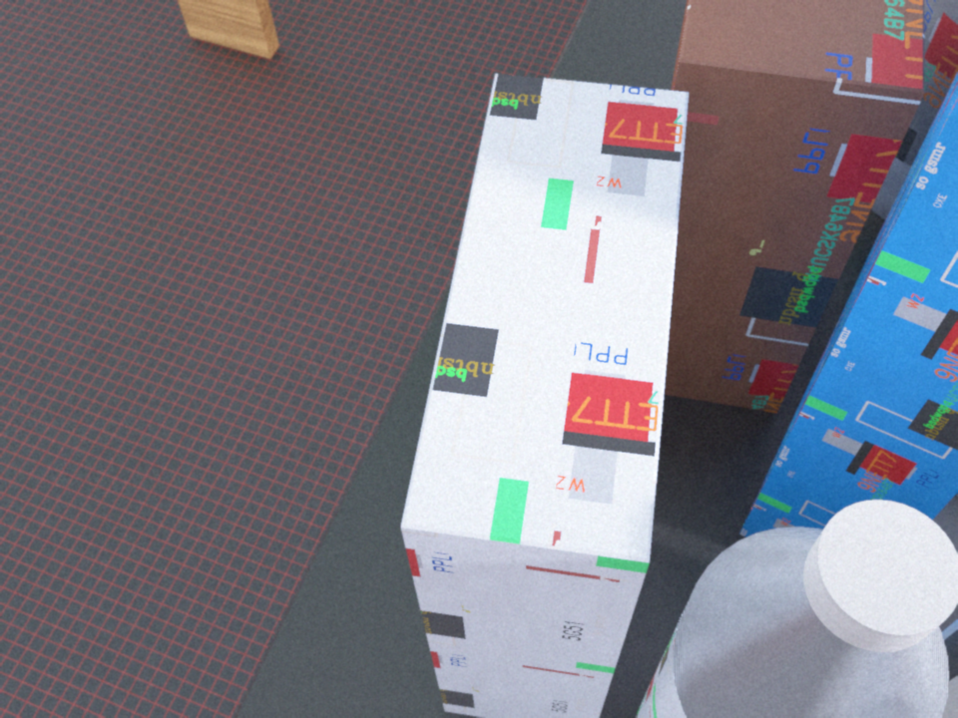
The bottle located at (816, 623) is at a depth of 0.24 m.
From where the picture was taken, the point at (124, 486) is about 1.36 m away.
The straight-line distance between the box located at (548, 399) and the point at (341, 93) is 1.51 m.
Comparing the box located at (548, 399) and the point at (320, 356), the smaller distance from the camera belongs to the box located at (548, 399).
Of the point at (521, 476) and the point at (335, 130), nearest the camera position is the point at (521, 476).
The distance from the bottle located at (816, 623) to the point at (521, 476) is 0.08 m.
Along the camera's viewing axis, the point at (853, 68) is 0.32 m out.
